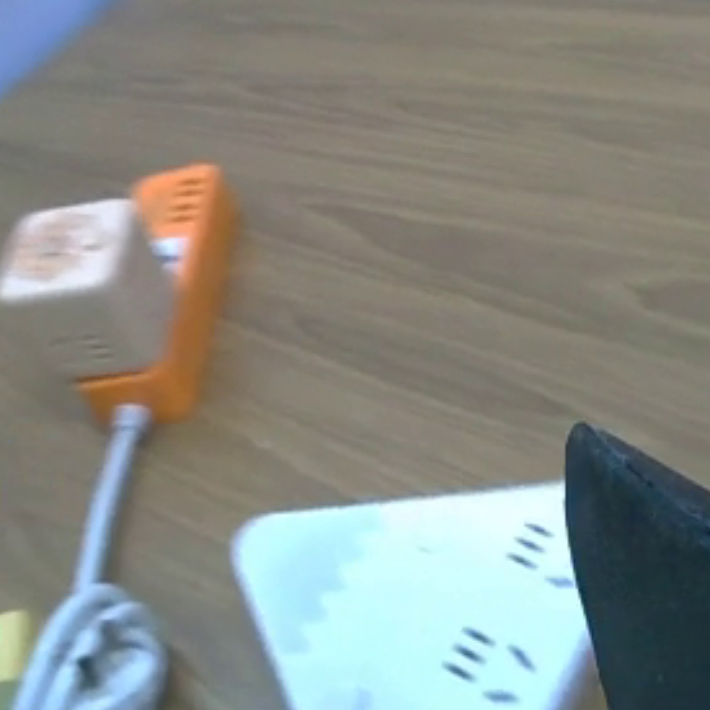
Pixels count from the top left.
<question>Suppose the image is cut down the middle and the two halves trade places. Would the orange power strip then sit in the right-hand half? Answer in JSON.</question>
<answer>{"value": "yes"}</answer>
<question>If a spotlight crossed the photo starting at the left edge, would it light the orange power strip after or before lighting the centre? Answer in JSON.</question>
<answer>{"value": "before"}</answer>
